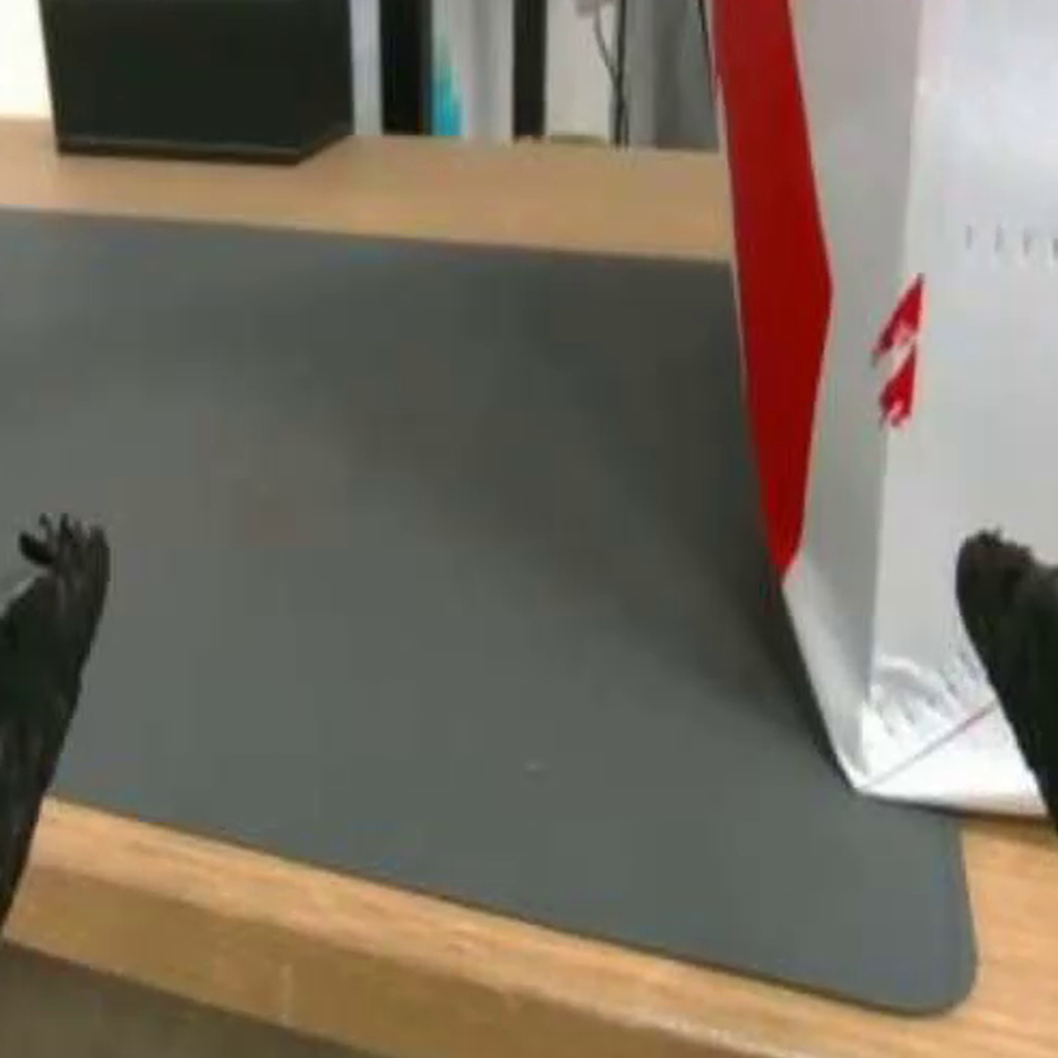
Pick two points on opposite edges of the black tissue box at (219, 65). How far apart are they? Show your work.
Actual span ≈ 22.9 cm
Edge pixels: (48, 68), (351, 64)
Span in pixels = √((351 − 48)² + (68 − 64)²) = 303 px
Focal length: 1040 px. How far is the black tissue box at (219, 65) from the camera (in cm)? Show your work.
Depth = focal length × actual span / span in pixels = 1040 × 22.9 / 303 = 78.6 cm
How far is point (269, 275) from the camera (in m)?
0.548
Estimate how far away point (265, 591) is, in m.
0.312
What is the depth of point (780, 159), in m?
0.228
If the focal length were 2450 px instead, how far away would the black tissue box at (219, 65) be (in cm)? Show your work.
Depth = focal length × actual span / span in pixels = 2450 × 22.9 / 303 = 185.2 cm
